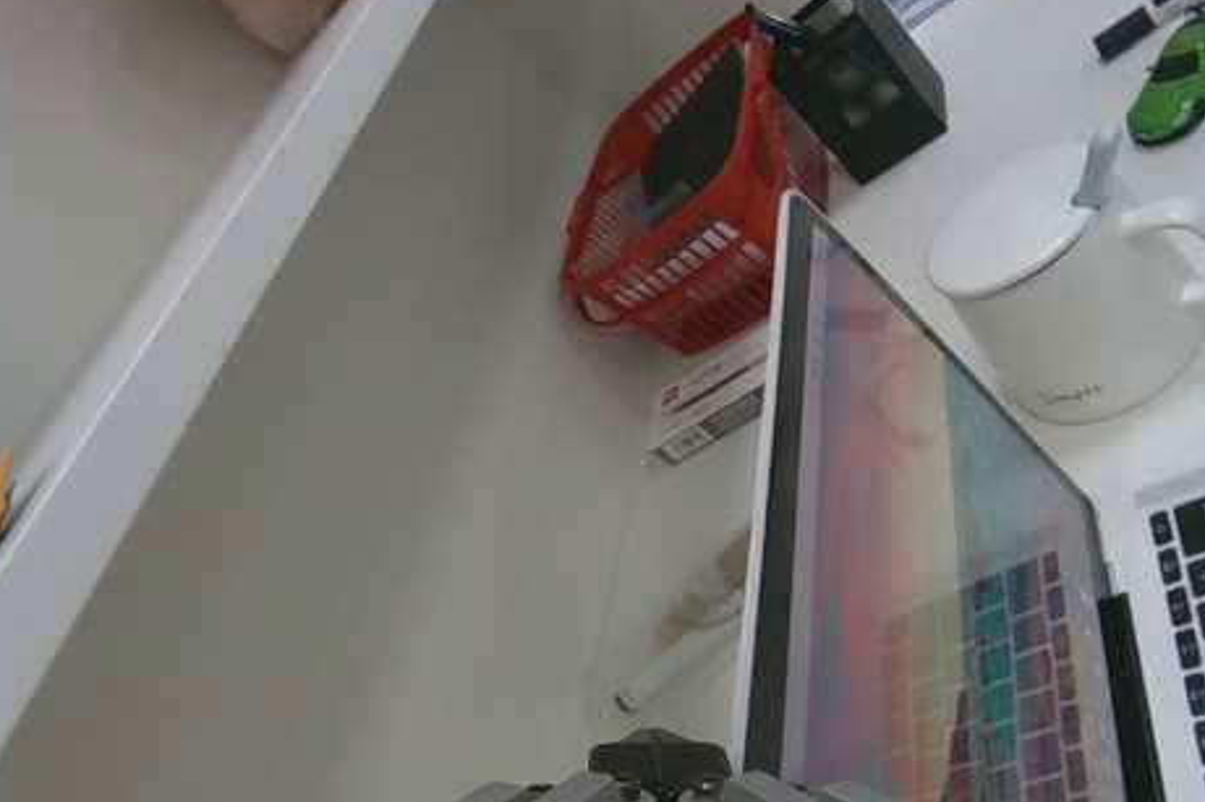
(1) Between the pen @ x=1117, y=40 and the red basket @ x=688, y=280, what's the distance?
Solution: From the pen @ x=1117, y=40 to the red basket @ x=688, y=280 it is 0.294 metres.
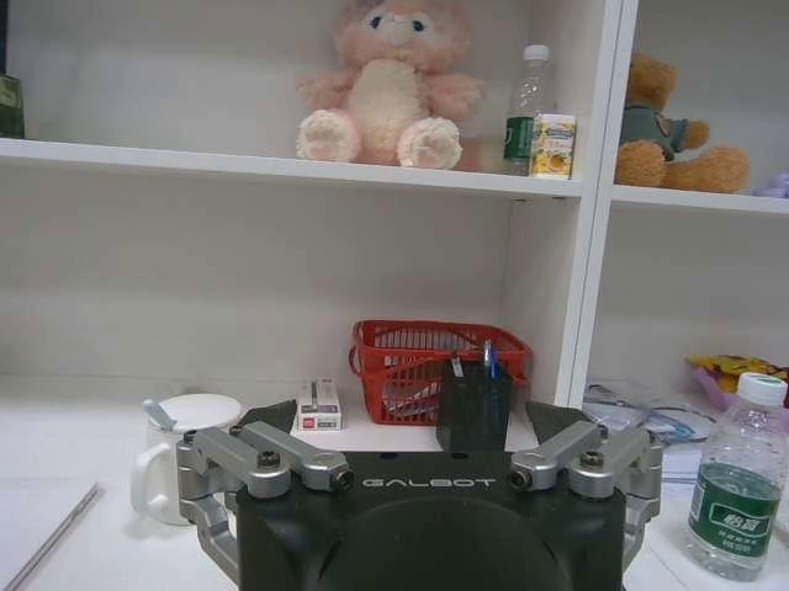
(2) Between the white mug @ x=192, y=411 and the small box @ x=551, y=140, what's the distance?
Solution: From the white mug @ x=192, y=411 to the small box @ x=551, y=140 it is 0.504 metres.
